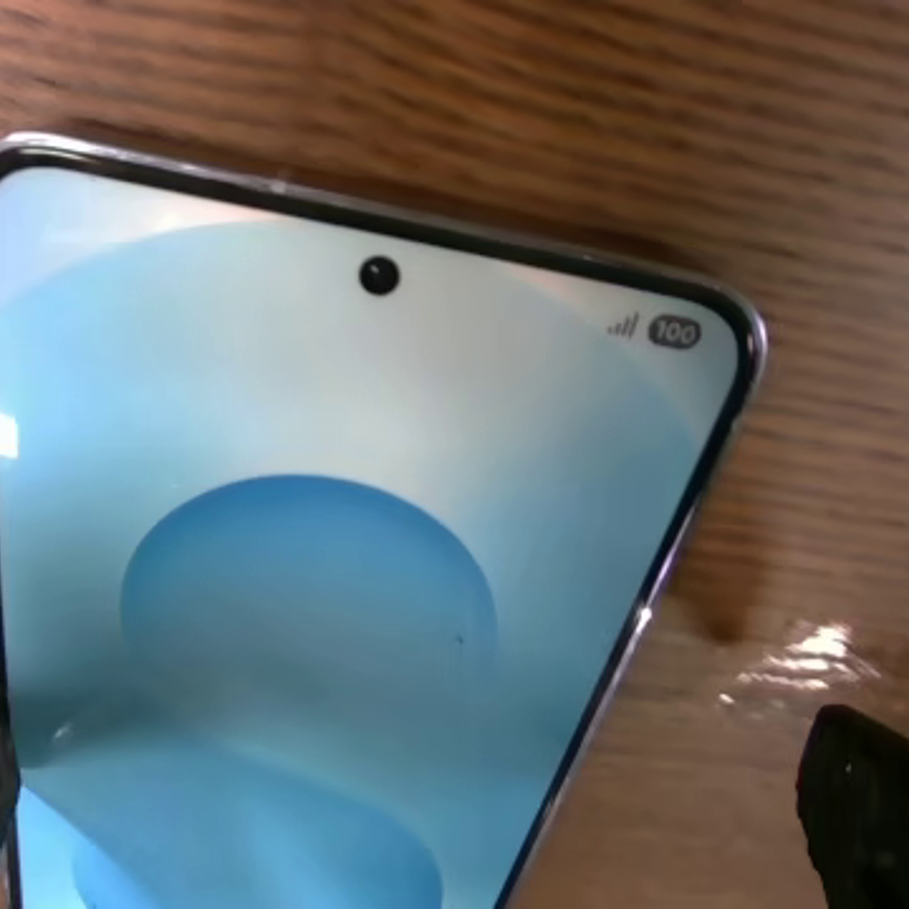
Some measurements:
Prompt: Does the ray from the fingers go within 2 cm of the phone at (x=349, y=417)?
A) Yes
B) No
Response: B

